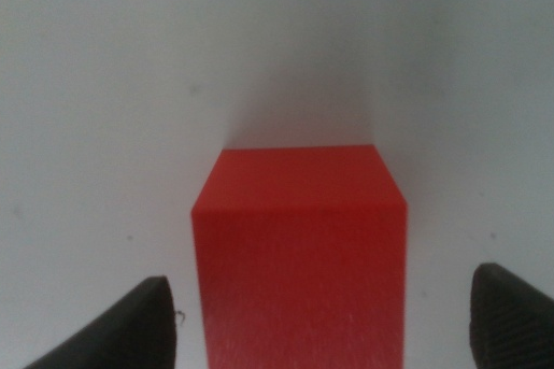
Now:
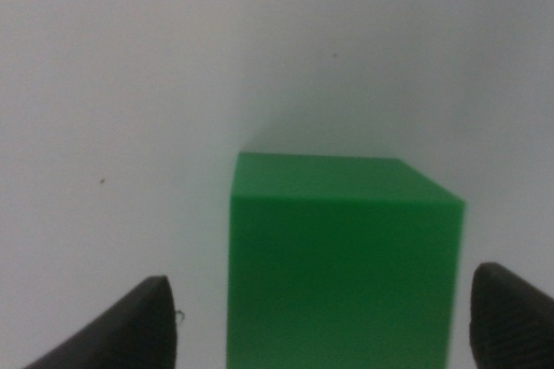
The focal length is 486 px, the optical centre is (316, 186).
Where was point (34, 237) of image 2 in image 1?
out of view
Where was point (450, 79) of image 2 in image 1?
out of view
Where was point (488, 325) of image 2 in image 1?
on the gripper
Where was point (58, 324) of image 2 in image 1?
out of view
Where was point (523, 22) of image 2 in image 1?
out of view
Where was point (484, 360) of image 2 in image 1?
on the gripper
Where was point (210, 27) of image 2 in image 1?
out of view
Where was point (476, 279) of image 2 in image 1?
on the gripper
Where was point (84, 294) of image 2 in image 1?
out of view
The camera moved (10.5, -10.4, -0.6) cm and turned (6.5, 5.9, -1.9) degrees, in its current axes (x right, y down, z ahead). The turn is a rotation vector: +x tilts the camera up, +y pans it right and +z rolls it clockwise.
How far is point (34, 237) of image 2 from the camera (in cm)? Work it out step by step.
In image 1: out of view, so can't triangulate
Estimated depth ~ 13.6 cm
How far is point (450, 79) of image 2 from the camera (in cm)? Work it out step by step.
In image 1: out of view, so can't triangulate
Estimated depth ~ 14.0 cm
